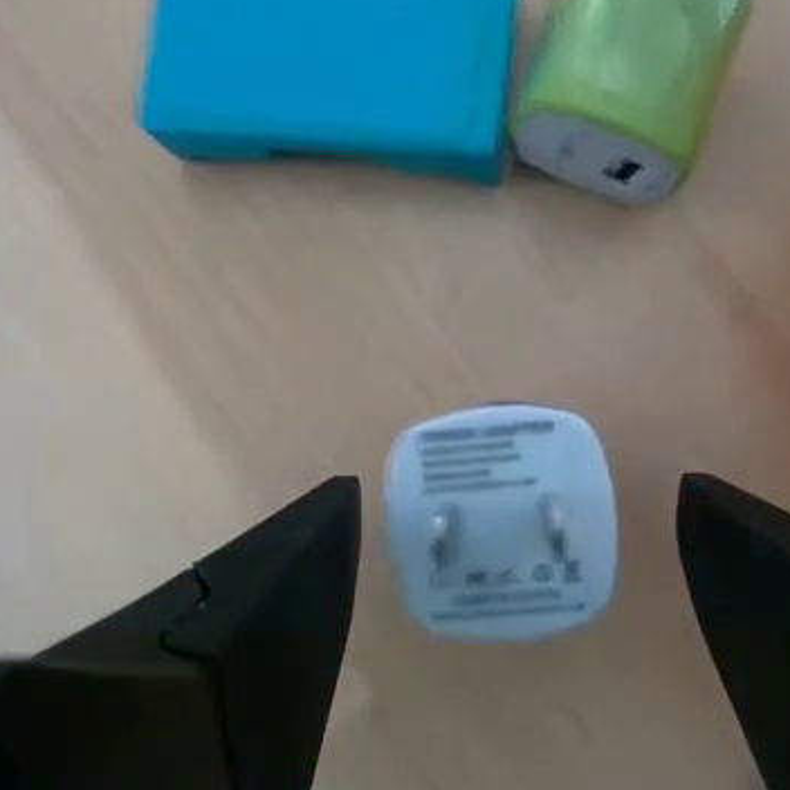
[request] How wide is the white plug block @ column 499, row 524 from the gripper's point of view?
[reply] 2.9 cm
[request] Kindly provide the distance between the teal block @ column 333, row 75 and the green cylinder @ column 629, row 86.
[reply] 4.9 cm
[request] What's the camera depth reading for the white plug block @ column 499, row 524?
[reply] 9.5 cm
